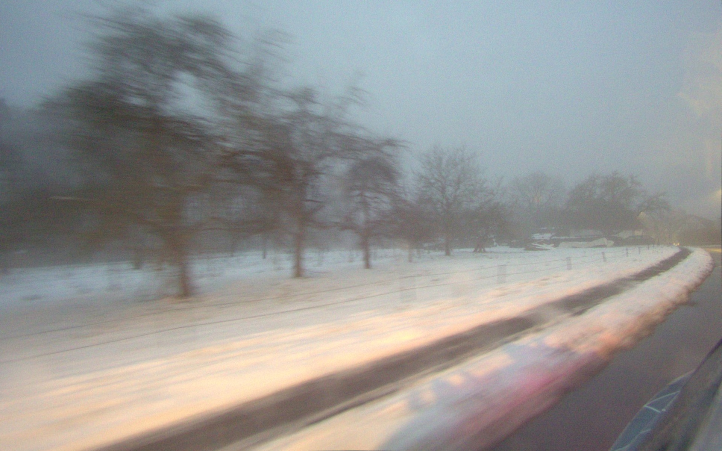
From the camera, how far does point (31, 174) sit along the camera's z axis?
30.2 ft

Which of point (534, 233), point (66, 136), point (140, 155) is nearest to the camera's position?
point (140, 155)

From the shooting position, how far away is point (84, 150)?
32.6 ft

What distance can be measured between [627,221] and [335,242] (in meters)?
56.0

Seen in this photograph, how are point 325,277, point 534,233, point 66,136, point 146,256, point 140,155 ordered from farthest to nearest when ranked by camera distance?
1. point 534,233
2. point 325,277
3. point 66,136
4. point 140,155
5. point 146,256

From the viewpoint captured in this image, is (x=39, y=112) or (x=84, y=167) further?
(x=84, y=167)

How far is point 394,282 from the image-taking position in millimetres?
11326

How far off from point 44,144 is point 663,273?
17.2 m

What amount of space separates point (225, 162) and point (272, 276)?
7353mm

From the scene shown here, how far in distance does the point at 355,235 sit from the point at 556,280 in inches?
222

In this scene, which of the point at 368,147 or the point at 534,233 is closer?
the point at 368,147

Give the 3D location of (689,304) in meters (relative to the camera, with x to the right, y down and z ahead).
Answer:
(6.45, 1.57, 7.24)

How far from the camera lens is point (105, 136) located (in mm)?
10147

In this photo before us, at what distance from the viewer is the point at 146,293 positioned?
39.3 ft

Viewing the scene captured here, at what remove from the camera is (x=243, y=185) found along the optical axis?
11.4m

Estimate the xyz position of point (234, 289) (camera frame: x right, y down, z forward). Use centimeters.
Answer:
(-384, 208, 1175)

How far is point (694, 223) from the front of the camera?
7839 cm

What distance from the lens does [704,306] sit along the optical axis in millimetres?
7003

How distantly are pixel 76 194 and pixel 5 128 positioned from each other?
6.67 ft

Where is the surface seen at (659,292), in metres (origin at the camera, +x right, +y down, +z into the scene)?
(6.16, 1.39, 7.58)

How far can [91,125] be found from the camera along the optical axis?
31.1ft

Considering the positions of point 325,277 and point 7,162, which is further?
point 325,277

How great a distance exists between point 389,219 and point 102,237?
42.2 feet
